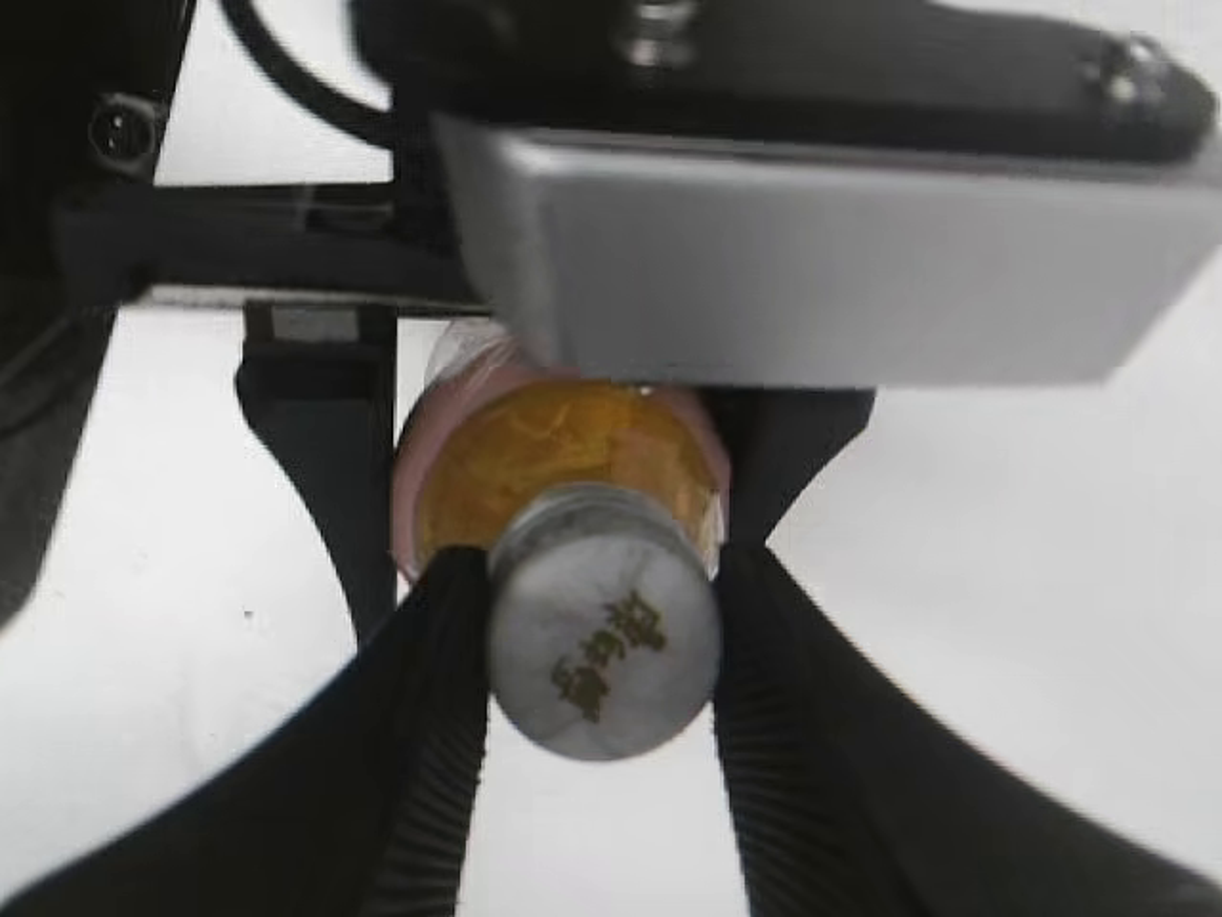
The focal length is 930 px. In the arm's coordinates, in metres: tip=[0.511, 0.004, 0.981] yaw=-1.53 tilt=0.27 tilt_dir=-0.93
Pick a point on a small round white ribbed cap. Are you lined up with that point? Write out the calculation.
Small round white ribbed cap: pixel (602, 646)
Spot straight below the gripper: (606, 620)
Gap right in the picture ≈ -0.003 m
Gap up in the picture ≈ 0.002 m
Picture right, in the arm's axes = (cos(yaw), sin(yaw)) = (cos(-1.53), sin(-1.53)) = (0.041, -0.999)
Picture up, in the arm's axes = (-sin(yaw), cos(yaw)) = (0.999, 0.041)
Move = gap right * picture right + gap up * picture up = -0.003 * (0.041, -0.999) + 0.002 * (0.999, 0.041) = (0.002, 0.003) m
New position = tip + move = (0.511, 0.004) + (0.002, 0.003) = (0.513, 0.007) m
Length of the move = sqrt(0.002^2 + 0.003^2) = 0.004 m
Lined up (within 0.02 m)? 0.004 < 0.02, so yes
